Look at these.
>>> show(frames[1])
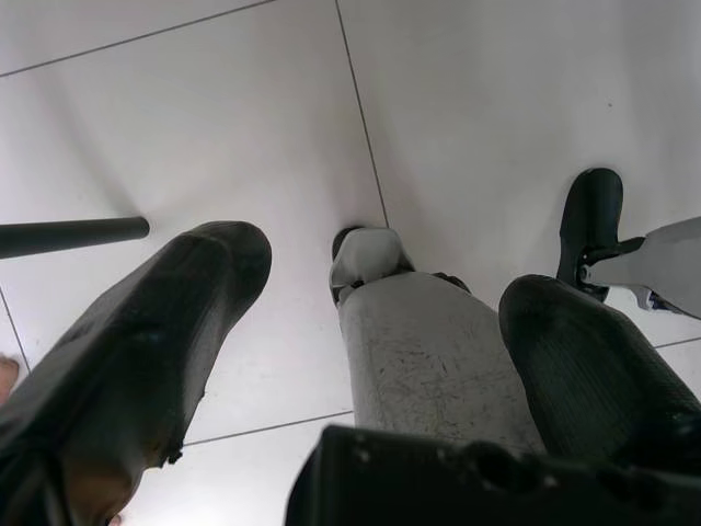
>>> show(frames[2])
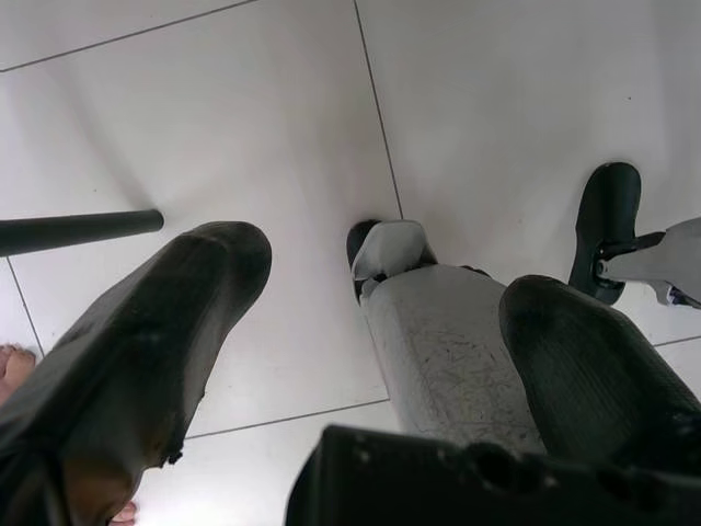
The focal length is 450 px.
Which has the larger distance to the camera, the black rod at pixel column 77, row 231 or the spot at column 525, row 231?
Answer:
spot at column 525, row 231
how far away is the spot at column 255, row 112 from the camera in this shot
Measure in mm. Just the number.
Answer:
570
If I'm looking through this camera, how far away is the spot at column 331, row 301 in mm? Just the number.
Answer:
606
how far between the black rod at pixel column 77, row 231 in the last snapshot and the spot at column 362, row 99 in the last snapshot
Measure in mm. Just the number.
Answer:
356
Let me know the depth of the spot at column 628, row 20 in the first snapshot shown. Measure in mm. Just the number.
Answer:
539
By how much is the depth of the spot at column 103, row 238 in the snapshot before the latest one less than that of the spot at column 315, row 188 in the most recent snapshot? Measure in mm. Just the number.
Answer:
83
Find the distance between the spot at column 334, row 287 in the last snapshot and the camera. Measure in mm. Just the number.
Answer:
602
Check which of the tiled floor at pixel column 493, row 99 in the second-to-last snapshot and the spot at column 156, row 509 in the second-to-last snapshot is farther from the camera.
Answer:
spot at column 156, row 509 in the second-to-last snapshot
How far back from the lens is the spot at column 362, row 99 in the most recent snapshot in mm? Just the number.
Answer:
561
